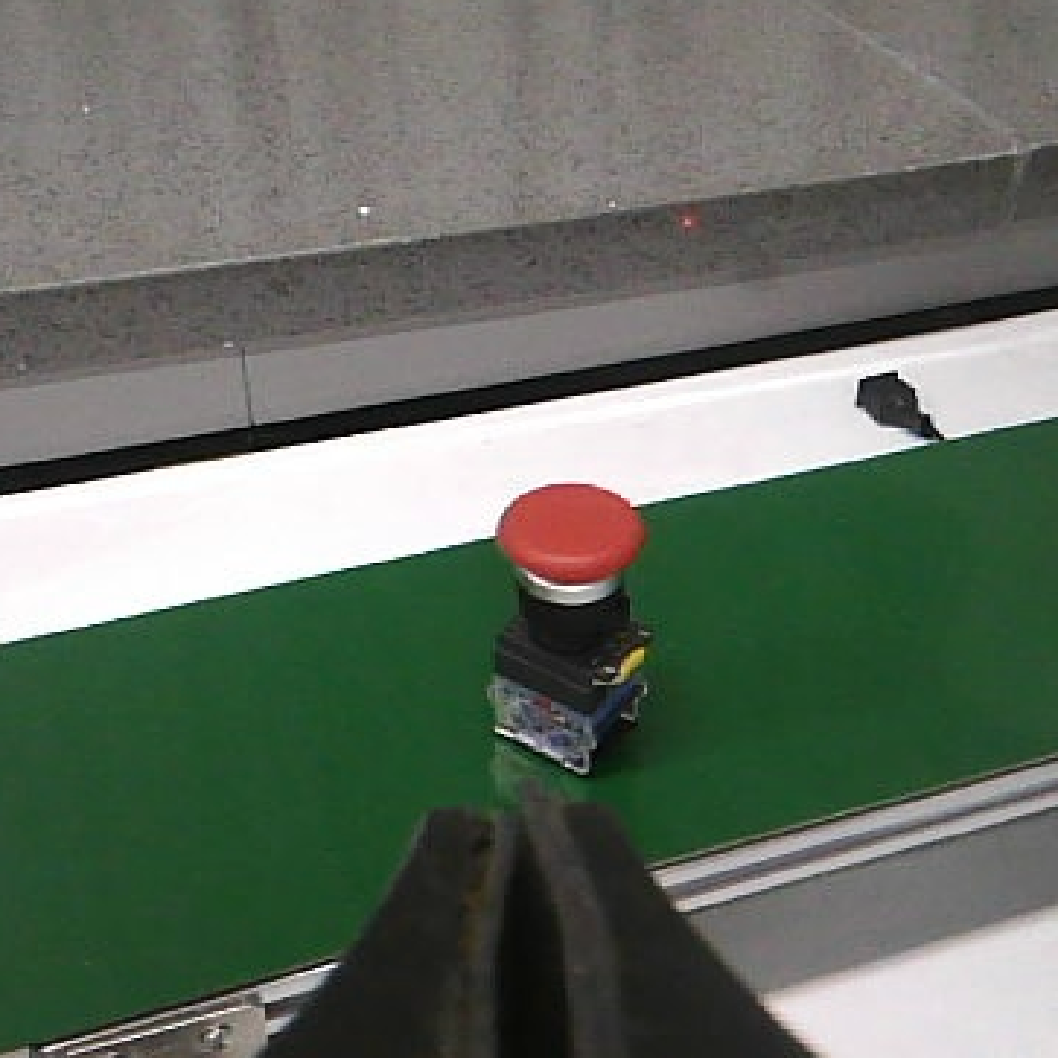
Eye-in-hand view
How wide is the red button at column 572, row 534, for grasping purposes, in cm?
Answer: 3.7
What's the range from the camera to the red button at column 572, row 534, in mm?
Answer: 357
